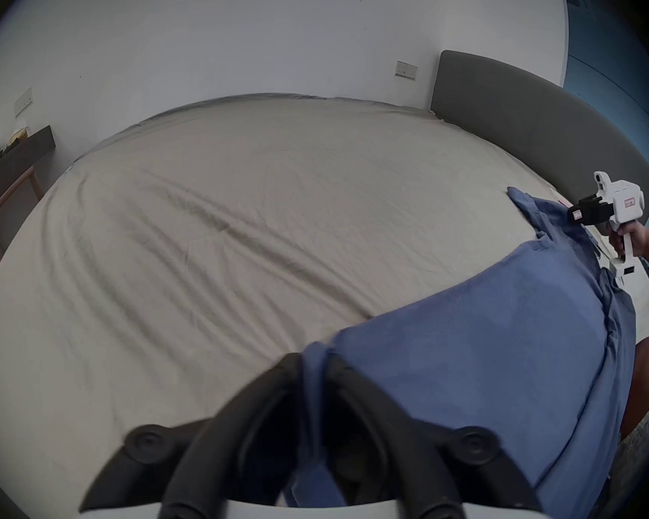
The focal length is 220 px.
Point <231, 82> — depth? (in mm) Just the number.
728

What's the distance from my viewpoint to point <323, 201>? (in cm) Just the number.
23.1

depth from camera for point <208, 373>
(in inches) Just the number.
4.2

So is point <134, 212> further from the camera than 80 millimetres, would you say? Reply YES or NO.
YES.

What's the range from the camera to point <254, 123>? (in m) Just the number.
0.459

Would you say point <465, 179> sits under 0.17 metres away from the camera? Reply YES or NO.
NO.

